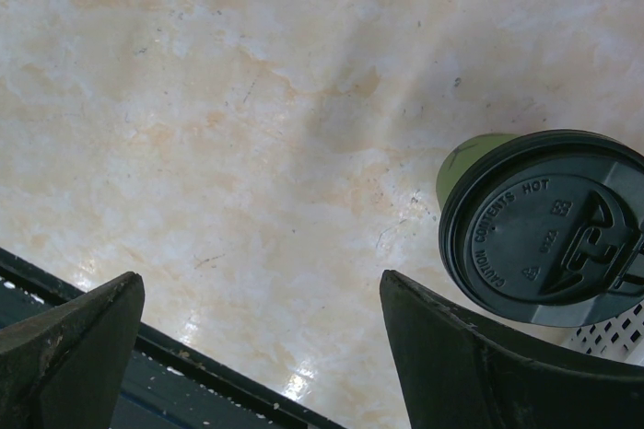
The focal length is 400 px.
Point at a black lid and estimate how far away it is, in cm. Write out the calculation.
Position in the image: (552, 220)
Edge pixels: (550, 131), (550, 324)
Size in pixels = 324 - 131 = 193 px
Physical size ≈ 8.6 cm
Depth = focal length * physical size / size in pixels = 400 * 8.6 / 193 = 17.8 cm
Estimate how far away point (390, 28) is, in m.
0.255
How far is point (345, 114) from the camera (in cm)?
28.0
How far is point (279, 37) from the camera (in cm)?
27.1
